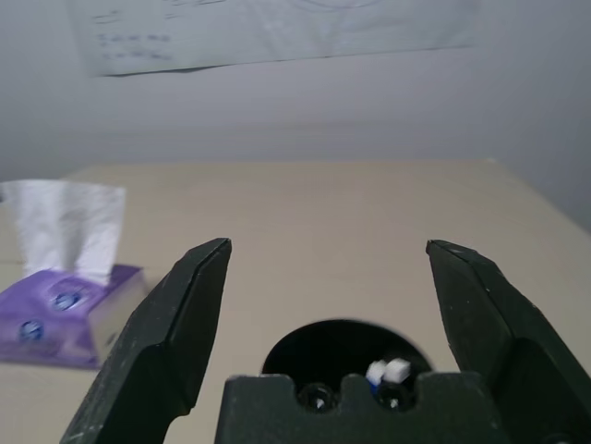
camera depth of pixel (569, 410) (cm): 6.6
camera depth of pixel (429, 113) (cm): 127.3
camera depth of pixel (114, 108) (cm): 141.4
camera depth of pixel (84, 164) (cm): 156.2
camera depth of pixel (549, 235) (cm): 57.2
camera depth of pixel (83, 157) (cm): 154.6
